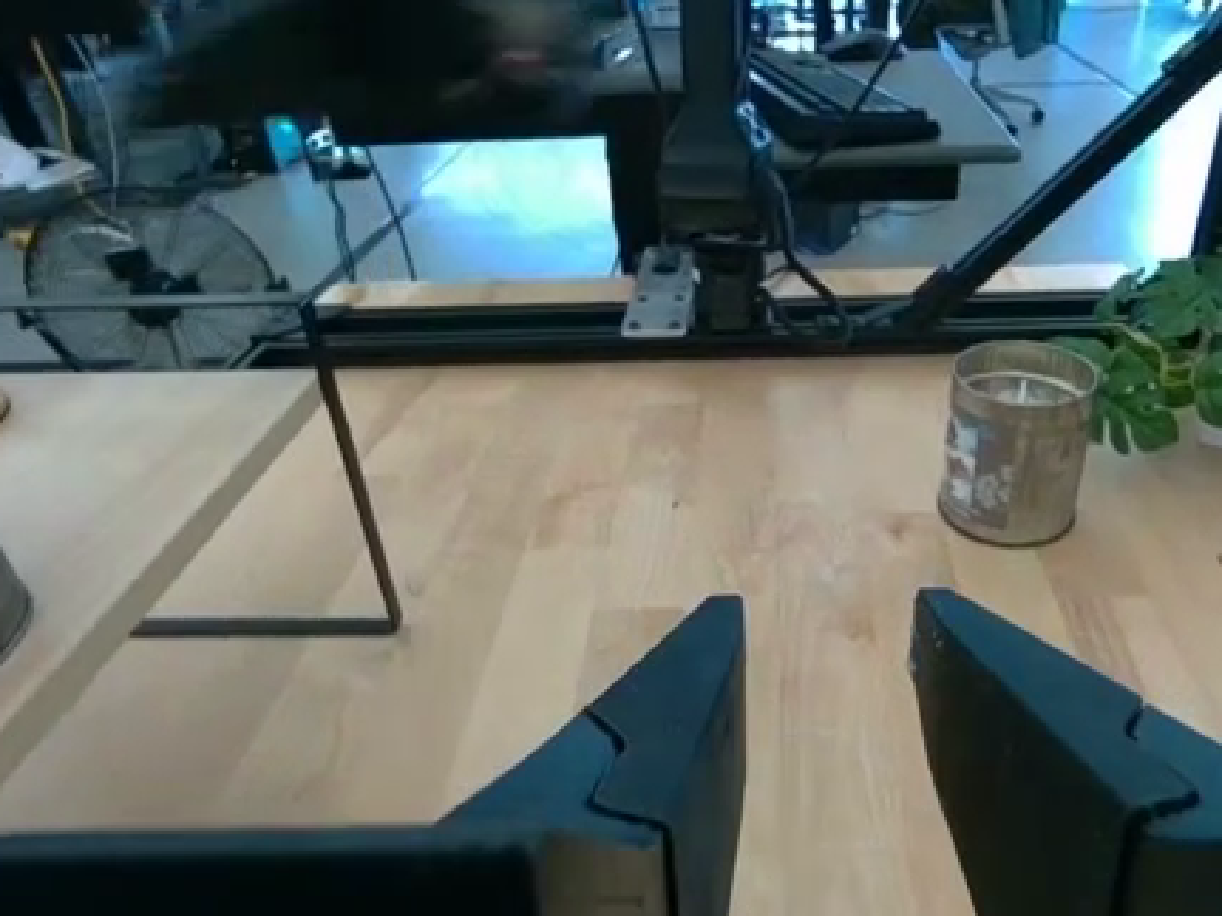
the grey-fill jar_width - 7.2 centimeters.
